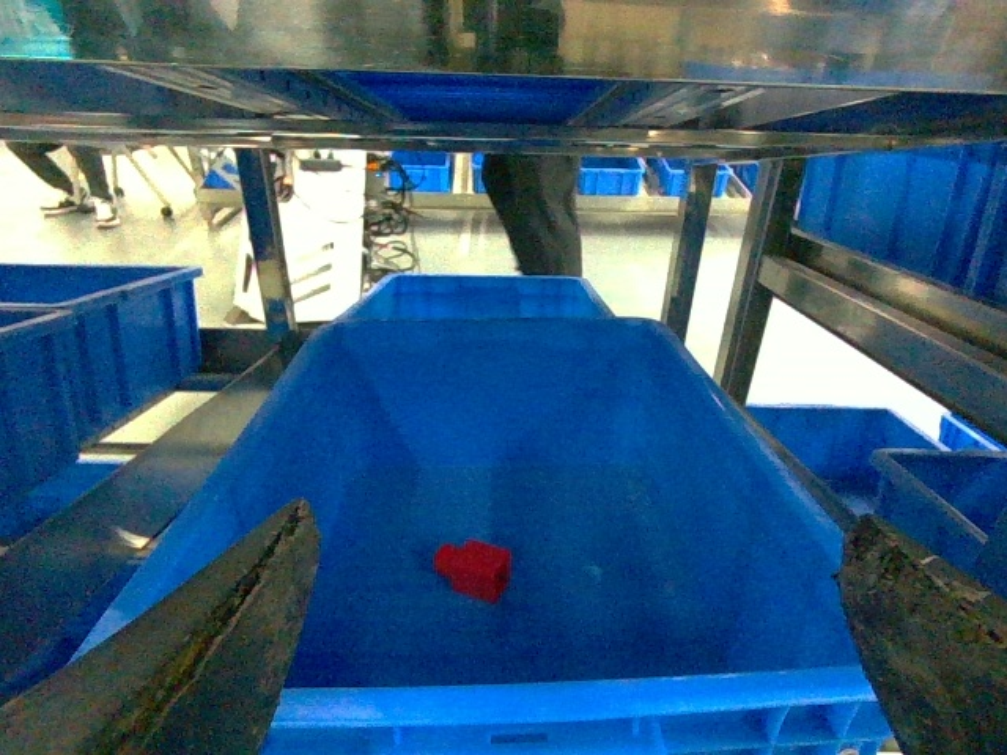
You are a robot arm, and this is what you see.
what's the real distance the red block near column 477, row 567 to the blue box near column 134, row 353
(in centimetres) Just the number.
66.0

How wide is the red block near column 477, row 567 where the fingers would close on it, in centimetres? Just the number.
4.1

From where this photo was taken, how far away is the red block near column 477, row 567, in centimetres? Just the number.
49.2

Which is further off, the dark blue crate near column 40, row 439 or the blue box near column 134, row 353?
blue box

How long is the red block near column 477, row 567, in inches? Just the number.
2.4

